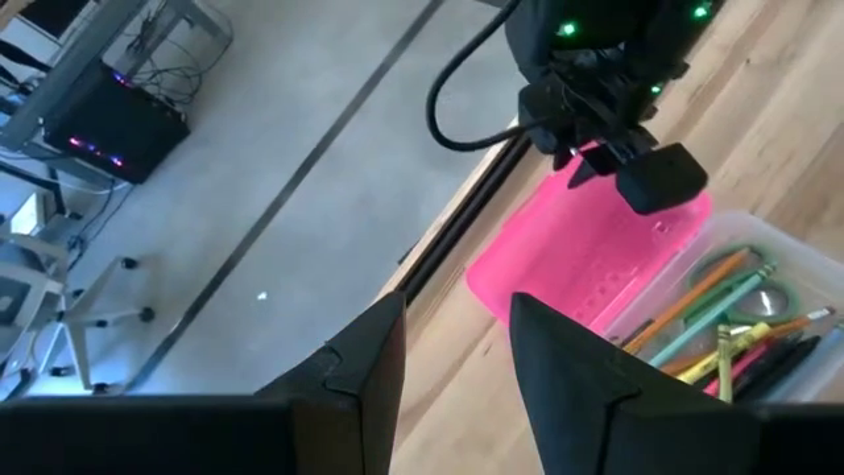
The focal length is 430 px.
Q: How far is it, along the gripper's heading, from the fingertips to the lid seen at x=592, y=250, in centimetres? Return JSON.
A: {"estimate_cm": 31.8}
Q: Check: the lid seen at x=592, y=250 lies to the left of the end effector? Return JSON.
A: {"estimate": false}
